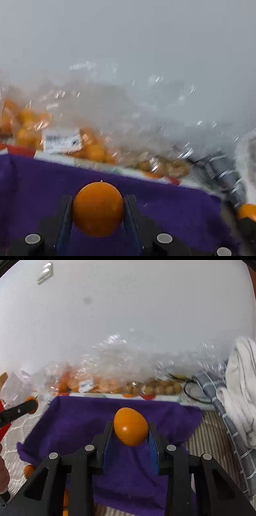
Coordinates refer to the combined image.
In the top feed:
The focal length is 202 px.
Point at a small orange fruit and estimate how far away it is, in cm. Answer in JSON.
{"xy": [97, 209], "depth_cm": 10.4}
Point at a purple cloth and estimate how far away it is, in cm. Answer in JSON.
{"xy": [42, 184], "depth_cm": 23.3}
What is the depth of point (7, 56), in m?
0.292
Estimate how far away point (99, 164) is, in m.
0.287
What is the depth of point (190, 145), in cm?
33.3
